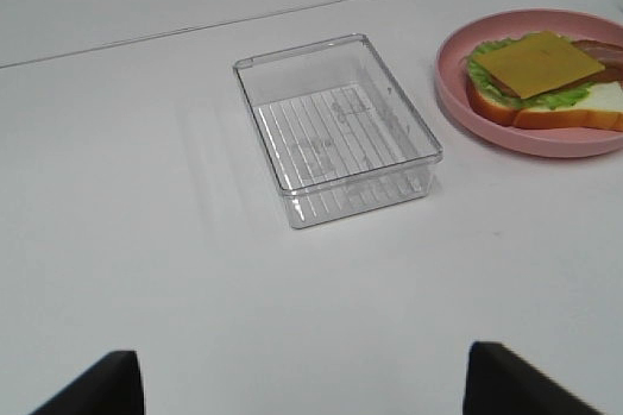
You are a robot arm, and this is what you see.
Hit the sandwich from its right side, as seen in the image: would it move toward the picture's middle?
yes
Should someone behind the camera, looking the same way, grab the sandwich with their right or left hand to avoid reaching across their body?
right
